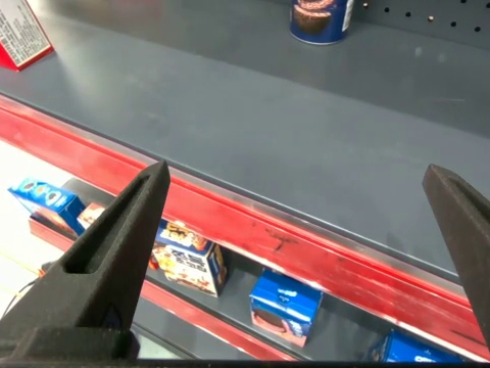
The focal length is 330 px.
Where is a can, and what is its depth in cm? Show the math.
Position in the image: (321, 16)
Opposite edges: (290, 22), (349, 22)
Size in the image = 349 − 290 = 59 px
Physical size ≈ 6.4 cm
Distance from the camera = focal length × physical size / size in the image = 330 × 6.4 / 59 = 35.8 cm
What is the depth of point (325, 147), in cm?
28.4
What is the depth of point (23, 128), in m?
0.300
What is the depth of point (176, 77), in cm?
33.2
